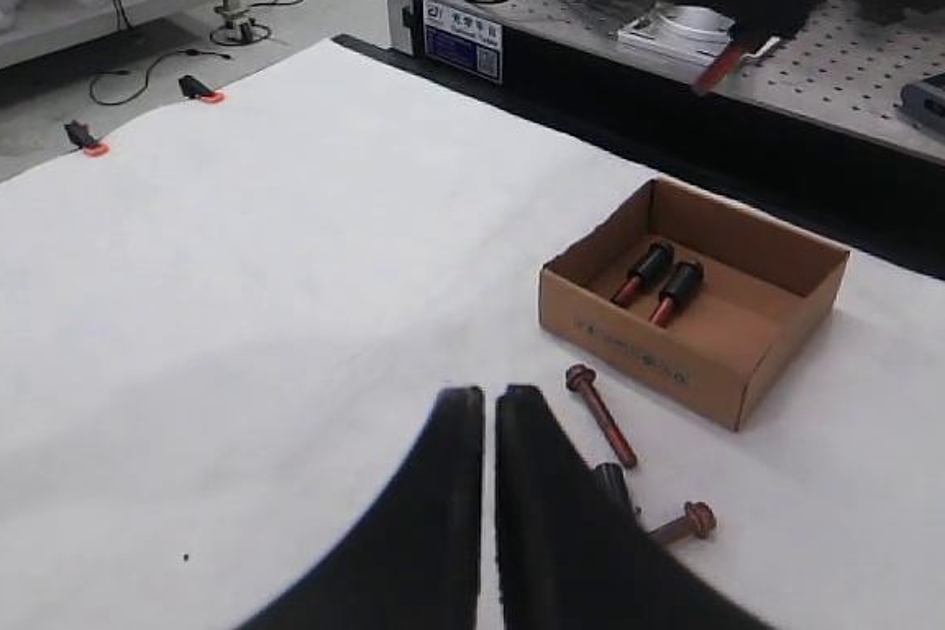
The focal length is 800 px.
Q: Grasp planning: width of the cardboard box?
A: It measures about 0.15m.
